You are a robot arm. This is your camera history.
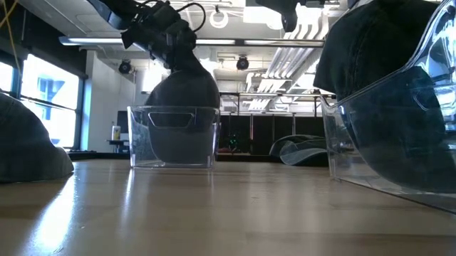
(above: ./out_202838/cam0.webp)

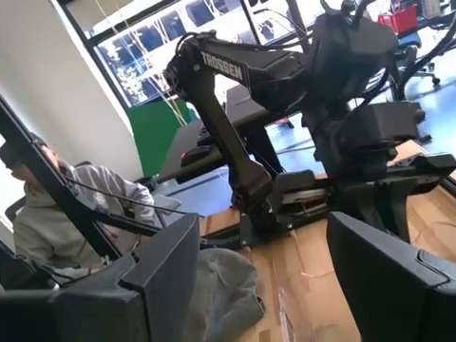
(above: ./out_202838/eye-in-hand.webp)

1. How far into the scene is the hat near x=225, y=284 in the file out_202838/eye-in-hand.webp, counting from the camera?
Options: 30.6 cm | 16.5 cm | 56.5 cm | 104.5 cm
56.5 cm
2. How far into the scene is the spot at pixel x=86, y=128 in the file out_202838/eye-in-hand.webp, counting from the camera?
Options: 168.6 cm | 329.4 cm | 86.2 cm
329.4 cm
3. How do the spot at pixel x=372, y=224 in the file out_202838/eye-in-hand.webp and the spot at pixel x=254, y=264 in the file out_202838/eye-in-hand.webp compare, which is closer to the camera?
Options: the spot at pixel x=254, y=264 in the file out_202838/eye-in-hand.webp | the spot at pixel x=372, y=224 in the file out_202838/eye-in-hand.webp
the spot at pixel x=372, y=224 in the file out_202838/eye-in-hand.webp
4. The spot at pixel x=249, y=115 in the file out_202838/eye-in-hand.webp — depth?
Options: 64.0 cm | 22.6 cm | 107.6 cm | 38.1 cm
107.6 cm
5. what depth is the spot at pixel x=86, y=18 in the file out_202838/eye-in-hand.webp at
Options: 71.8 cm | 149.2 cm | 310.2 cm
310.2 cm
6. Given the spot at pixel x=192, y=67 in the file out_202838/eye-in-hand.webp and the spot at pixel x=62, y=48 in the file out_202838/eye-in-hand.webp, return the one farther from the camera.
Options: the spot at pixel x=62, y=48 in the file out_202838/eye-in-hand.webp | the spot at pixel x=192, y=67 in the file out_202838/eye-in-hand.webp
the spot at pixel x=62, y=48 in the file out_202838/eye-in-hand.webp
